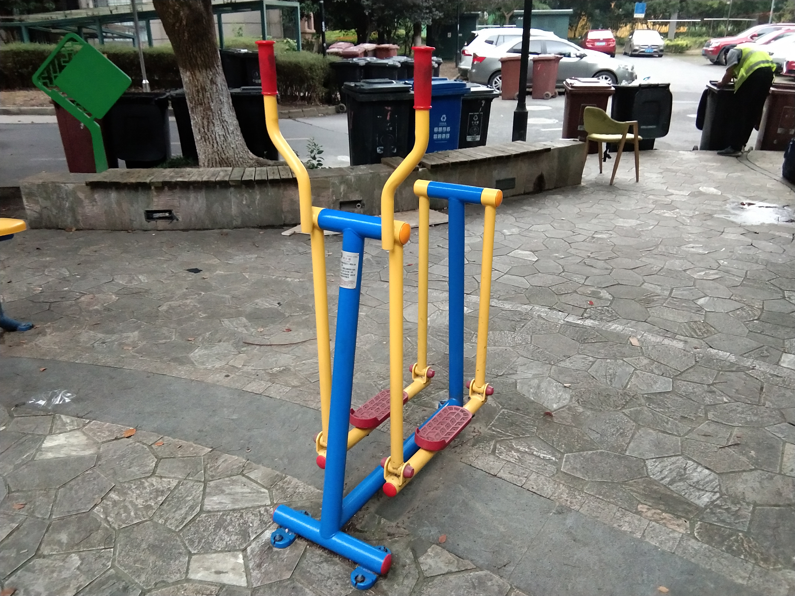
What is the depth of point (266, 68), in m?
1.957
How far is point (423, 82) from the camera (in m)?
1.742
